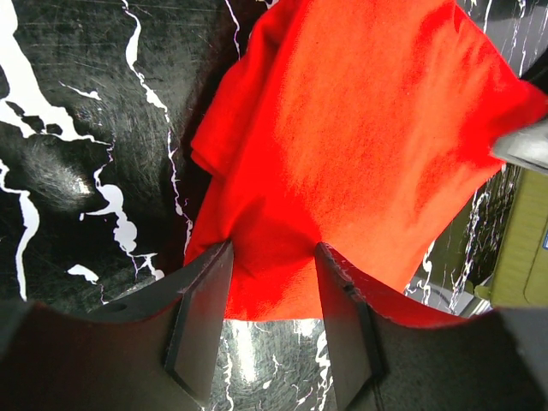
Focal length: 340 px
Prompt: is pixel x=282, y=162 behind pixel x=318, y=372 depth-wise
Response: no

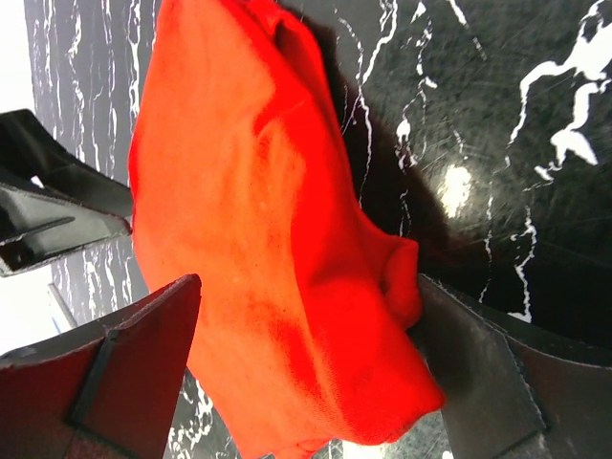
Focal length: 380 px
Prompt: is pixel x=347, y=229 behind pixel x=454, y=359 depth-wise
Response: yes

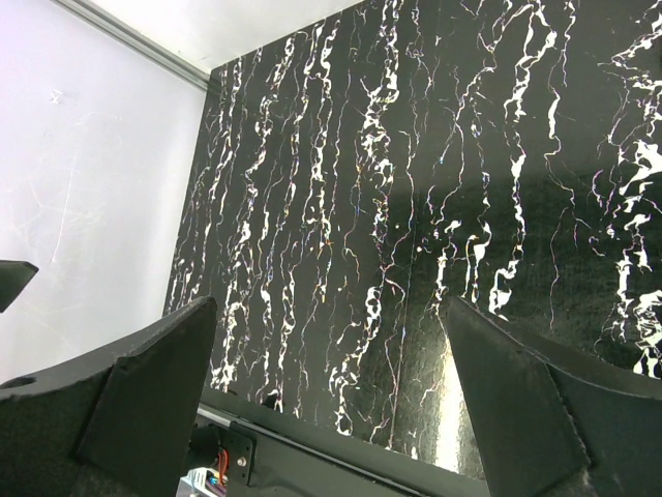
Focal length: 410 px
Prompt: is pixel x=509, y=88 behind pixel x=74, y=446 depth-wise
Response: yes

